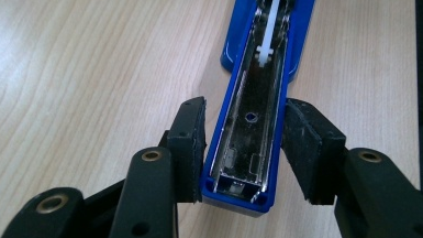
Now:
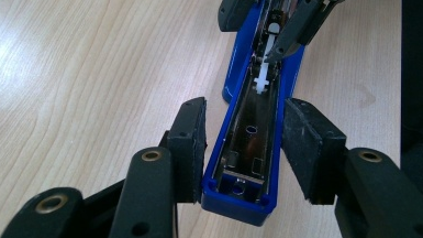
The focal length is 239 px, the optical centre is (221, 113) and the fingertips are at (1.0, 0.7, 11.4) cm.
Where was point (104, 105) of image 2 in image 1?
[86, 72]
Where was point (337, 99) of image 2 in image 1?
[348, 67]
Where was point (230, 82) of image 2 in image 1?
[230, 48]
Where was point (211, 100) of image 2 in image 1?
[208, 67]
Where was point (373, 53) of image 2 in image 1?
[385, 19]
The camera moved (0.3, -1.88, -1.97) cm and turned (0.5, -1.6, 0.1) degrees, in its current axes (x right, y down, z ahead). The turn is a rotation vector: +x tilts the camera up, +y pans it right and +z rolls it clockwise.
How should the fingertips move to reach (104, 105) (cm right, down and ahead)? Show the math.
Same point in image 1: (86, 72)
Lens distortion: small
Without the rotation = (86, 72) rotated by (-0.5, 1.6, -0.1) degrees = (95, 75)
Disparity in y = 75 − 105 = -30 px
Pixels from centre = 75 − 113 = -38 px
Depth = (focal length × move down − pixels from centre × move ahead) / disparity = (239 × (-1.88) − (-38) × (-1.97)) / (-30) = (-449.32 − 74.86) / (-30) = -524.18 / (-30) = 17.5 cm
Right of the camera = (x − centre x) × depth / focal length = (104 − 221) × 17.5 / 239 = -8.6 cm
Down from the camera = (y − centre y) × depth / focal length = (105 − 113) × 17.5 / 239 = -0.6 cm
From the fingertips = (right, down, depth) − fingertips = (-8.6, -0.6, 17.5) − (1.0, 0.7, 11.4) = (-9.6, -1.3, 6.1) cm
If I closed now, would that point be between the fingertips? no
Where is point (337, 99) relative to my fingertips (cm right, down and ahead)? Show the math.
Same point in image 1: (348, 67)
Lens distortion: small
Without the rotation = (348, 67) rotated by (-0.5, 1.6, -0.1) degrees = (356, 68)
Disparity in y = 68 − 99 = -31 px
Pixels from centre = 68 − 113 = -45 px
Depth = (focal length × move down − pixels from centre × move ahead) / disparity = (239 × (-1.88) − (-45) × (-1.97)) / (-31) = (-449.32 − 88.65) / (-31) = -537.97 / (-31) = 17.4 cm
Right of the camera ≈ 8.6 cm
Down from the camera ≈ -1.0 cm
From the fingertips = (right, down, depth) − fingertips = (8.6, -1.0, 17.4) − (1.0, 0.7, 11.4) = (7.6, -1.7, 6.0) cm
If I closed now, would that point be between the fingertips? no
